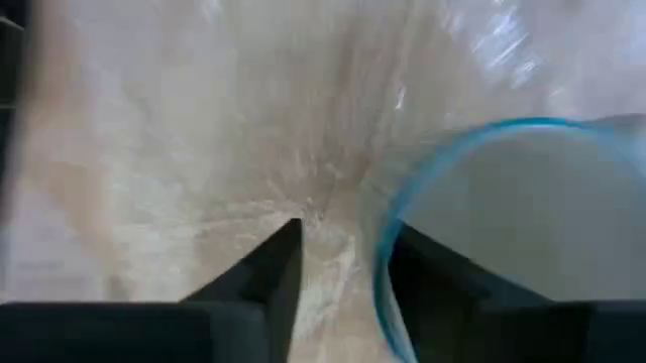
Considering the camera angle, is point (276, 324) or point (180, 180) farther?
point (180, 180)

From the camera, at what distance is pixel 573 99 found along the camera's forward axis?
18.0cm

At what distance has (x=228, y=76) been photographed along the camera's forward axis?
0.558 feet

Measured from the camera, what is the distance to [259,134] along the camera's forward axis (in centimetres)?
17.5

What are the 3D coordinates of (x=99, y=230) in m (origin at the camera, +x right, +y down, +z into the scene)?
(-0.120, 0.025, 0.174)

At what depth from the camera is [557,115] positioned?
181 millimetres

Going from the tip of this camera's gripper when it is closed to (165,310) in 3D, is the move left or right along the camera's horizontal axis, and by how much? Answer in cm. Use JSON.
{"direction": "left", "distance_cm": 2.7}

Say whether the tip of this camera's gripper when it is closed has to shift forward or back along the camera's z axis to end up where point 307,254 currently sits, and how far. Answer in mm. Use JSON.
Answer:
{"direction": "forward", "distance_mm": 77}

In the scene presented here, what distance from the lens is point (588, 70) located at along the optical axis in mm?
177

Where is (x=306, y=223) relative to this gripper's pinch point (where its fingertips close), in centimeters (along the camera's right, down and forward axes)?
(-2.0, 0.4, 7.4)

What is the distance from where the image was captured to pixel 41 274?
173 mm

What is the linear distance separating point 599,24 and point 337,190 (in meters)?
0.166

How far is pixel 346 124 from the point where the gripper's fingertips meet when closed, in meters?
0.083

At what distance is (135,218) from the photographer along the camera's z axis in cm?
17.5

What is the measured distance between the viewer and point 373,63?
0.171 m

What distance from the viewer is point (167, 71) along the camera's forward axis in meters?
0.168

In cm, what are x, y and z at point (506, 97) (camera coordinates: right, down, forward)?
(10.0, -4.7, 17.8)

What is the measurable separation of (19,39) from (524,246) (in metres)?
0.283

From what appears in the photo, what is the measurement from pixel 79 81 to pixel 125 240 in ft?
0.279

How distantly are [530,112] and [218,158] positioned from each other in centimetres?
17.3

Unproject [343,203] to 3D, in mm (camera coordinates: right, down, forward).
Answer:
(11, 11, 183)

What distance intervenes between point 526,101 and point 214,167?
0.174 m

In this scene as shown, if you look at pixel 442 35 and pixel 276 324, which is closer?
pixel 276 324

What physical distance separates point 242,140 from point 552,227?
179mm
